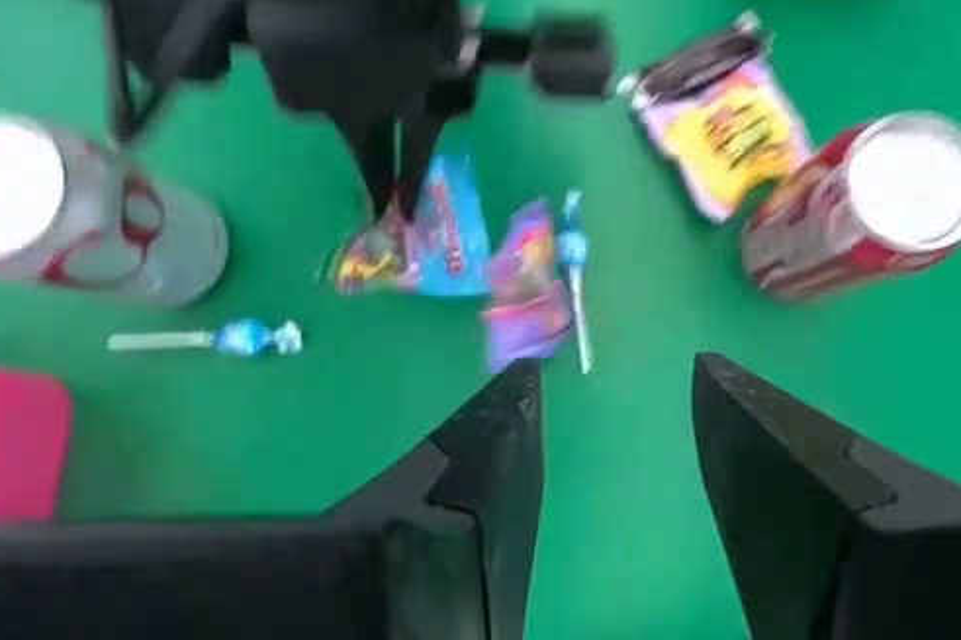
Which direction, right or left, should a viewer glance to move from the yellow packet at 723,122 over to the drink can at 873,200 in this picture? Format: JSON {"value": "right"}
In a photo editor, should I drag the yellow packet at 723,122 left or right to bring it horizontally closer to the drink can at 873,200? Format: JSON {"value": "right"}
